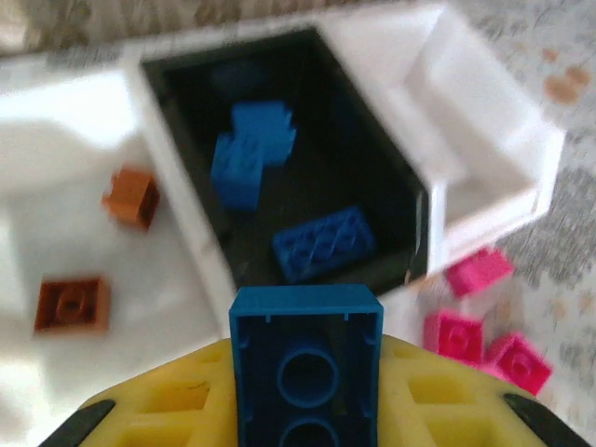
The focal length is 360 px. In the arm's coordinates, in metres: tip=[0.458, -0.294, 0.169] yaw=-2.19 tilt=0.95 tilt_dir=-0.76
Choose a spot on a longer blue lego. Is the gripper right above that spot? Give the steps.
Longer blue lego: at (307, 340)
Spot straight below the gripper: (308, 356)
Error right in the picture ≈ -0.003 m
Error up in the picture ≈ 0.001 m
Picture right, in the arm's axes = (cos(yaw), sin(yaw)) = (cos(-2.19), sin(-2.19)) = (-0.580, -0.814)
Picture up, in the arm's axes = (-sin(yaw), cos(yaw)) = (0.814, -0.580)
Move = error right * picture right + error up * picture up = -0.003 * (-0.580, -0.814) + 0.001 * (0.814, -0.580) = (0.003, 0.002) m
Goal = tip + move = (0.458, -0.294) + (0.003, 0.002) = (0.461, -0.292) m
Length of the move = sqrt(0.003^2 + 0.002^2) = 0.004 m
Lined up (within 0.02 m)? 0.004 < 0.02, so yes
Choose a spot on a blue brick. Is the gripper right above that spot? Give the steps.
Blue brick: at (326, 244)
Spot straight below the gripper: (308, 356)
Error right in the picture ≈ 0.035 m
Error up in the picture ≈ 0.087 m
Picture right, in the arm's axes = (cos(yaw), sin(yaw)) = (cos(-2.19), sin(-2.19)) = (-0.580, -0.814)
Picture up, in the arm's axes = (-sin(yaw), cos(yaw)) = (0.814, -0.580)
Move = error right * picture right + error up * picture up = 0.035 * (-0.580, -0.814) + 0.087 * (0.814, -0.580) = (0.051, -0.079) m
Goal = tip + move = (0.458, -0.294) + (0.051, -0.079) = (0.509, -0.373) m
Length of the move = sqrt(0.051^2 + (-0.079)^2) = 0.094 m
Lined up (within 0.02 m)? 0.094 >= 0.02, so no
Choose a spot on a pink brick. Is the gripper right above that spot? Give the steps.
Pink brick: at (453, 335)
Spot straight below the gripper: (308, 356)
Error right in the picture ≈ 0.119 m
Error up in the picture ≈ 0.031 m
Picture right, in the arm's axes = (cos(yaw), sin(yaw)) = (cos(-2.19), sin(-2.19)) = (-0.580, -0.814)
Picture up, in the arm's axes = (-sin(yaw), cos(yaw)) = (0.814, -0.580)
Move = error right * picture right + error up * picture up = 0.119 * (-0.580, -0.814) + 0.031 * (0.814, -0.580) = (-0.044, -0.115) m
Goal = tip + move = (0.458, -0.294) + (-0.044, -0.115) = (0.414, -0.409) m
Length of the move = sqrt((-0.044)^2 + (-0.115)^2) = 0.123 m
Lined up (within 0.02 m)? 0.123 >= 0.02, so no
